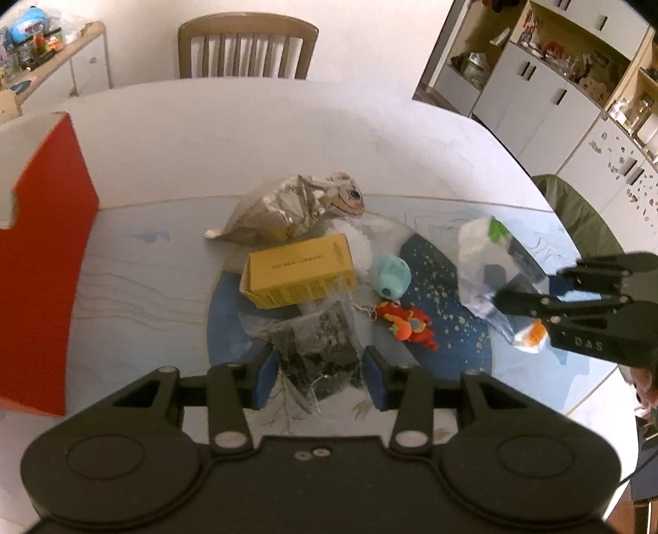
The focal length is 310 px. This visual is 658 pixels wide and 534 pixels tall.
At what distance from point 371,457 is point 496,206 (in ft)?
1.367

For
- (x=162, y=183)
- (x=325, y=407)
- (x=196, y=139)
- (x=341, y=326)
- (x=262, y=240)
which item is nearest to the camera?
(x=341, y=326)

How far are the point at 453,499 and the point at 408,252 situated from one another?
10.11 inches

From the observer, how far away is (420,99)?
231.4 centimetres

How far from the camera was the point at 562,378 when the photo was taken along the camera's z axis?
0.247 meters

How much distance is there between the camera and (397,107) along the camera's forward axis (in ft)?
1.508

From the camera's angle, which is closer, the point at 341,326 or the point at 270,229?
the point at 341,326

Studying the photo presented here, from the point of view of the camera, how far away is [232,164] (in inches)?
11.67

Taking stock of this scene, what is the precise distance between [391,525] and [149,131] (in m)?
0.416

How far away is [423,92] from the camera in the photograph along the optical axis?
7.940 ft

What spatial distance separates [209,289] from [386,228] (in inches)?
6.86

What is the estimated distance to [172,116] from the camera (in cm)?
32.6

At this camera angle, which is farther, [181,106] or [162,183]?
[181,106]

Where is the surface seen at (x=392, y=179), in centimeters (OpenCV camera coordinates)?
(8.2, -11.8, 33.9)

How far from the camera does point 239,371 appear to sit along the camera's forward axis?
102 millimetres

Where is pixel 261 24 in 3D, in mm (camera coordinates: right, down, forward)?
(-189, -789, 683)

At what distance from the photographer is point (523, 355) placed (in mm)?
252

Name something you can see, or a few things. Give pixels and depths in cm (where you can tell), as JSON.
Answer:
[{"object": "wooden chair", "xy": [248, 24], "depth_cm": 67.7}, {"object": "crumpled foil packet", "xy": [280, 212], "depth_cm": 19.9}, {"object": "red box", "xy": [45, 263]}, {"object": "yellow box", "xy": [300, 269], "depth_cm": 19.7}, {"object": "teal rubber toy", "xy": [393, 275], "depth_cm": 23.5}, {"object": "round table", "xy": [247, 136], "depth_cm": 32.7}]
